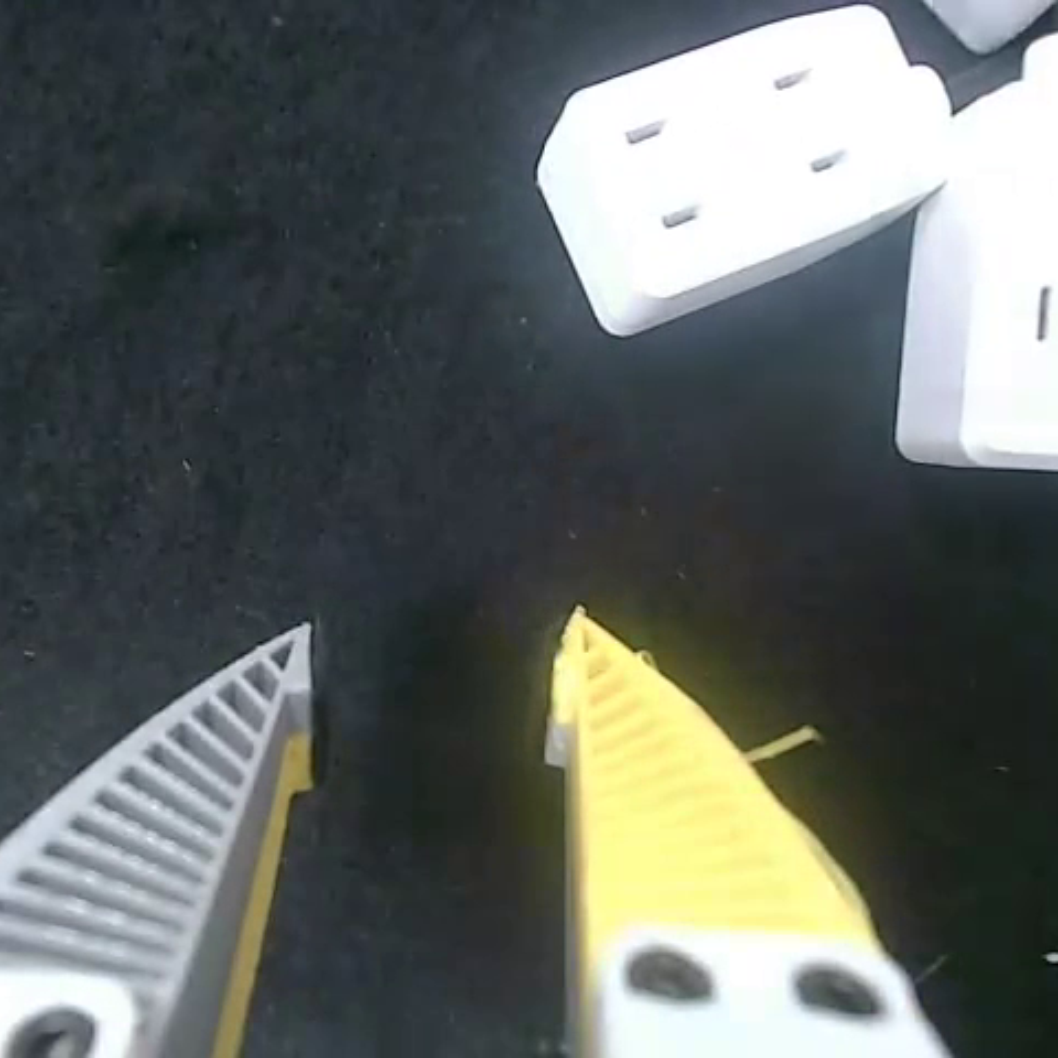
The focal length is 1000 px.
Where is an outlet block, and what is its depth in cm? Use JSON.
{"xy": [746, 162], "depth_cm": 12.7}
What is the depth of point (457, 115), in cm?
14.9
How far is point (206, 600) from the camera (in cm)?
14.3
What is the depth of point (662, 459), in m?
0.145
